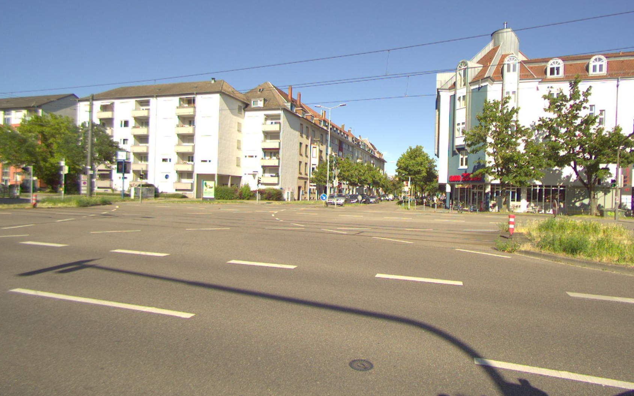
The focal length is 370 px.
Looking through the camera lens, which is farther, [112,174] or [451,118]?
[112,174]

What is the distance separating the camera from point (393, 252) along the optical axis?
8.47 m

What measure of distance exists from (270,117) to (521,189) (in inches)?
1486

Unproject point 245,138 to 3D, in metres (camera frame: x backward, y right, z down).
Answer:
(-59.74, -11.48, -9.20)

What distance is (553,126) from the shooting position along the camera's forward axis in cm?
3543

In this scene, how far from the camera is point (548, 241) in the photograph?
29.3ft

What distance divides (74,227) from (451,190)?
1962 inches

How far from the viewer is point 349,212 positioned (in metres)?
23.2

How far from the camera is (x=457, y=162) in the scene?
42.5 m

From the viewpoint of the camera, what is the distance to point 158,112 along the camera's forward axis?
56692 millimetres

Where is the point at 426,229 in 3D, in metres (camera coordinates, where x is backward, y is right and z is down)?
(-14.09, 4.22, 1.16)

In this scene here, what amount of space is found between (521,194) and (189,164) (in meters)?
43.7

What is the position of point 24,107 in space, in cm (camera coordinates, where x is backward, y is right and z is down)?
(-6603, -5083, -1520)

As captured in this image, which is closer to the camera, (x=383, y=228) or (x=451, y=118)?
(x=383, y=228)

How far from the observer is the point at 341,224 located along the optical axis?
15332 millimetres

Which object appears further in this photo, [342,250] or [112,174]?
[112,174]

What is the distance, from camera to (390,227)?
571 inches

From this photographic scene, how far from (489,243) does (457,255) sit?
8.02ft

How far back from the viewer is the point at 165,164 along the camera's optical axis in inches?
2217

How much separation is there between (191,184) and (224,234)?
4627 centimetres

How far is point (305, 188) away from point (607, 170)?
4656cm

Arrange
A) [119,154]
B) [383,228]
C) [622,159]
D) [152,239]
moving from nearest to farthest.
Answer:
[152,239], [383,228], [622,159], [119,154]

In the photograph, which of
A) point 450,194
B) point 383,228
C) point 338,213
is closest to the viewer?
point 383,228
